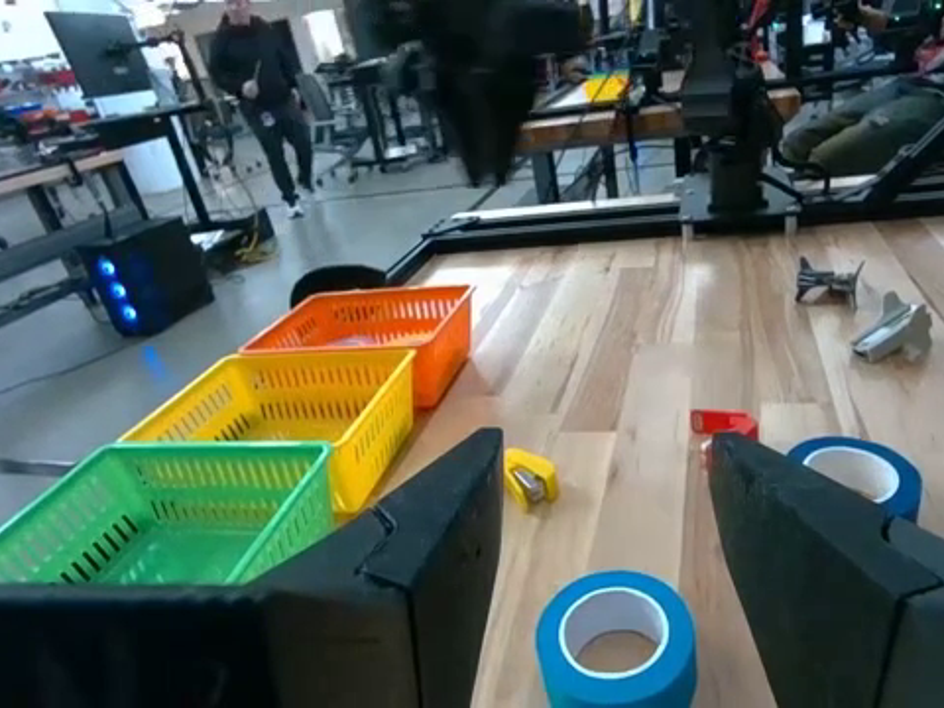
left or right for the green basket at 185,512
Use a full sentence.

Horizontally, the green basket at 185,512 is offset from the gripper to the left.

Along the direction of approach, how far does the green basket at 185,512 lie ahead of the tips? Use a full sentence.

Only counting the approach direction, the green basket at 185,512 is forward of the fingertip plane by 8.6 in.

